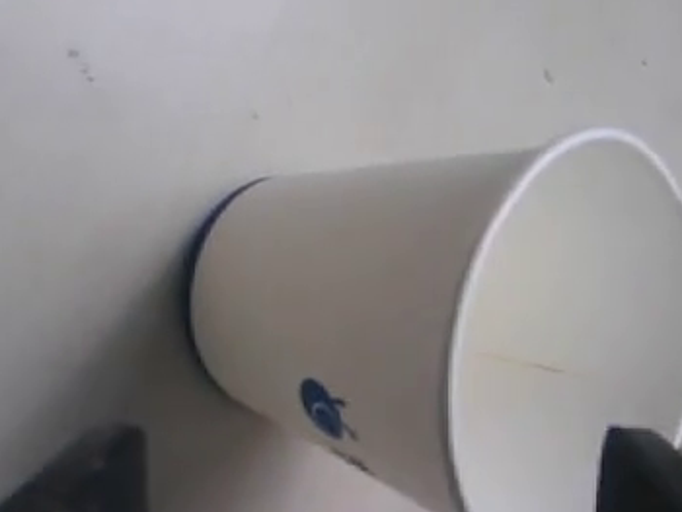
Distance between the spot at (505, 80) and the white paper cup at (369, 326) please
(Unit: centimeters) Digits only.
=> 13.5
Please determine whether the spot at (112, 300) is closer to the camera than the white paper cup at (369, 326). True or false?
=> false
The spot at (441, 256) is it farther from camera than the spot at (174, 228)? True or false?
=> false
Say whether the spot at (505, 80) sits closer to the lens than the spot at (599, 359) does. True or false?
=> false
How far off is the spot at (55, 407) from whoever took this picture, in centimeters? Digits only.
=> 18.5
